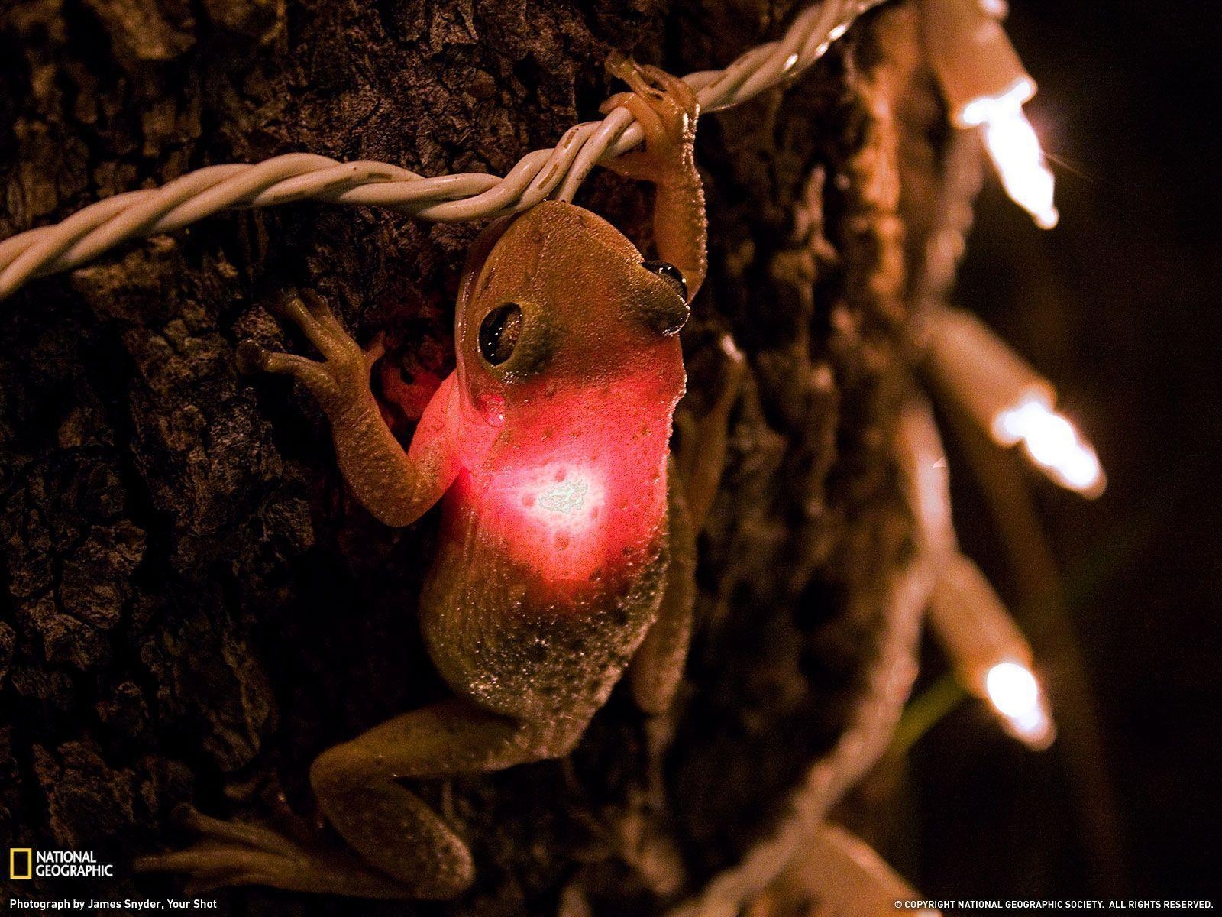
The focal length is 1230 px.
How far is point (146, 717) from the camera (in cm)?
11.5
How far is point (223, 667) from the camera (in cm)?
11.6
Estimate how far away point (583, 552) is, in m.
0.116
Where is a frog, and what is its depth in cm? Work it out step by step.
Location: (515, 516)
Edges: (362, 895), (686, 89)
Span in pixels = √((686 − 362)² + (895 − 89)²) = 869 px
Real span ≈ 8.2 cm
Depth = focal length × real span / span in pixels = 1230 × 8.2 / 869 = 11.6 cm
